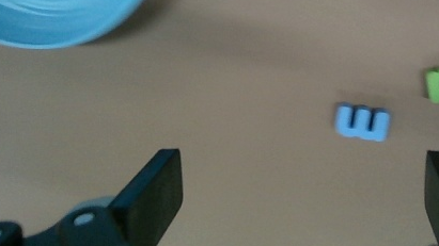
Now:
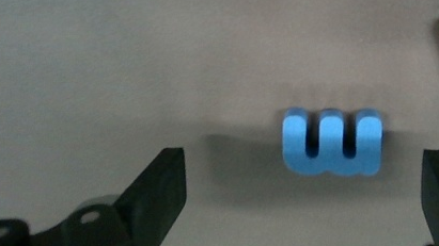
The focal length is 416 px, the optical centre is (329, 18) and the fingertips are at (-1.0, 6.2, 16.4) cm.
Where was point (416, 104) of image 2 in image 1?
[406, 109]
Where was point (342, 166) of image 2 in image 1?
[365, 134]
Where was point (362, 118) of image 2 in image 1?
[379, 112]
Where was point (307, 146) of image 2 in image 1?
[349, 122]
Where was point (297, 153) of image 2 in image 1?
[343, 125]
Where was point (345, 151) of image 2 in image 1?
[368, 127]
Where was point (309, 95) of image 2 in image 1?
[353, 97]
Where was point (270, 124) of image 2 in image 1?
[331, 108]
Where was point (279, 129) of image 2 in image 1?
[335, 111]
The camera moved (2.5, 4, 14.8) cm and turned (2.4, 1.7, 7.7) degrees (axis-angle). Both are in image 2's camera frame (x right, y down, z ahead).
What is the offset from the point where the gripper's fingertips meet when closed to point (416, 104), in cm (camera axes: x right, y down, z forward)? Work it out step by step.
Match in image 1: (406, 109)
Lens distortion: small, but the parallax is too slight for a reliable depth
Depth by eye ≈ 15.7 cm
Right of the camera = (x - centre x) * depth / focal length = (416 - 329) * 15.7 / 416 = 3.3 cm
Down from the camera = (y - centre y) * depth / focal length = (104 - 18) * 15.7 / 416 = 3.2 cm
From the fingertips = (right, down, depth) - fingertips = (3.3, 3.2, 15.7) - (-1.0, 6.2, 16.4) = (4.3, -3.0, -0.7) cm
Between the fingers? no
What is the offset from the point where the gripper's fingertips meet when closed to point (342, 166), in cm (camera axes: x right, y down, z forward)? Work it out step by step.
Match in image 1: (365, 134)
Lens distortion: small
Corrected for the turn = (365, 134) rotated by (-2.4, -1.7, -7.7) degrees = (370, 147)
Parallax in x = 370 - 342 = 28 px
Pixels from centre = 370 - 329 = 41 px
Depth = (focal length * move right - pixels from centre * move ahead) / parallax = (416 * 2.5 - 41 * 14.8) / 28 = (1040 - 606.8) / 28 = 433.2 / 28 = 15.5 cm
Right of the camera = (x - centre x) * depth / focal length = (342 - 329) * 15.5 / 416 = 0.5 cm
Down from the camera = (y - centre y) * depth / focal length = (166 - 18) * 15.5 / 416 = 5.5 cm
From the fingertips = (right, down, depth) - fingertips = (0.5, 5.5, 15.5) - (-1.0, 6.2, 16.4) = (1.5, -0.7, -0.9) cm
Between the fingers? yes
